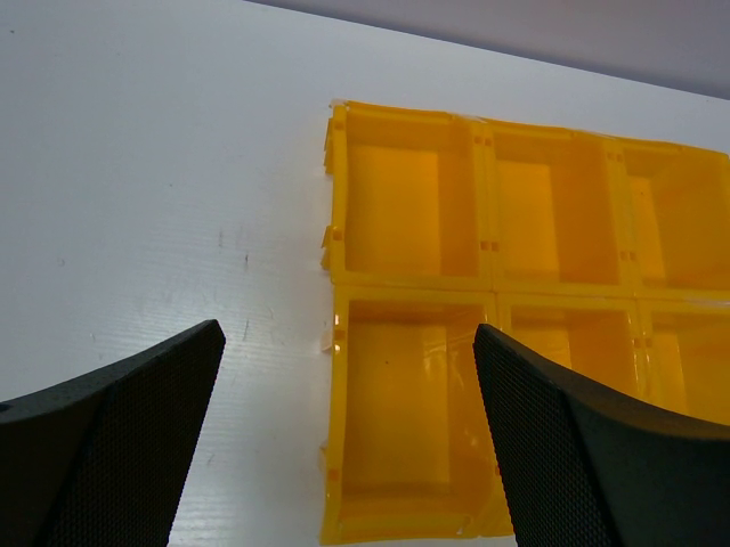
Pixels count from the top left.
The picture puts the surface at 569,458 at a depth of 8.2 cm.
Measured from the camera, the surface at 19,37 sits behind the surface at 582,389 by 29.5 cm.
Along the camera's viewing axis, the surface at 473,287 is 32.4 cm out.
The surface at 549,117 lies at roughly 46.7 cm from the camera.
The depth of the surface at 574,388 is 9.3 cm.
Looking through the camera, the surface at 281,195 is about 39.7 cm away.
